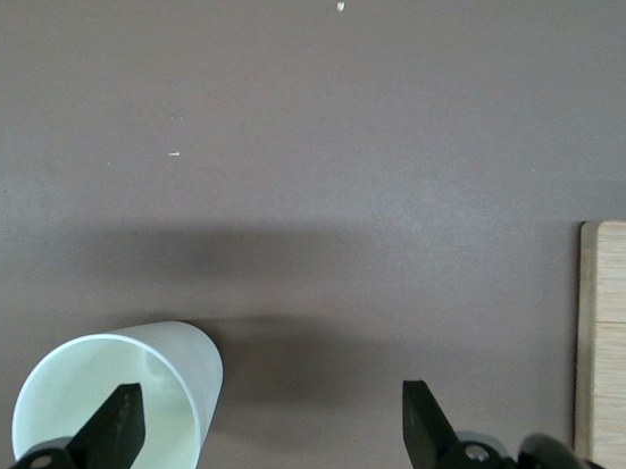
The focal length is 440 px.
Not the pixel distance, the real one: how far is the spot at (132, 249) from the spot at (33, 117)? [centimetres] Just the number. 9.9
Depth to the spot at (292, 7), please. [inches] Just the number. 9.8
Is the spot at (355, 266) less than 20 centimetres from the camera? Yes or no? no
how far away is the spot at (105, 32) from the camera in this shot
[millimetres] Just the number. 251
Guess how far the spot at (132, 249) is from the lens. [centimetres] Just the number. 24.9
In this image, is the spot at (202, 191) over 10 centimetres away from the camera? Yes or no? yes
